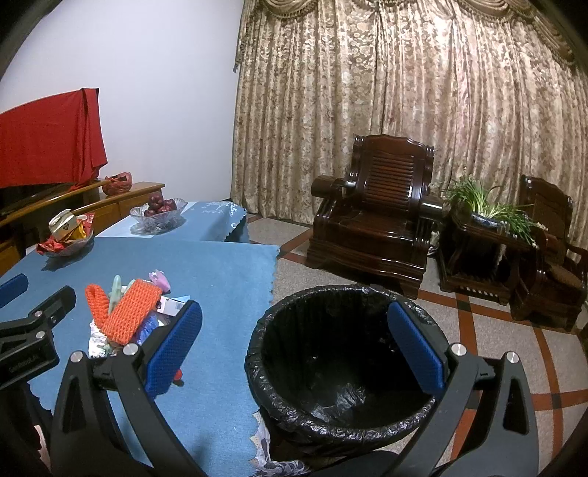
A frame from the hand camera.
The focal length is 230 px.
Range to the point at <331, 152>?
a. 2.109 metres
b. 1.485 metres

a

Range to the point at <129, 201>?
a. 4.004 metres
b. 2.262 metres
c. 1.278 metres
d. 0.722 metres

c

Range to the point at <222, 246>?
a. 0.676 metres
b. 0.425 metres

a

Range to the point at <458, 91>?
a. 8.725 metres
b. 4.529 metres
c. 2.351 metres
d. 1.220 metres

d

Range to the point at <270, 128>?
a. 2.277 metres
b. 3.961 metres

a

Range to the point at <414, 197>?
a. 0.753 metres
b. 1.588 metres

b

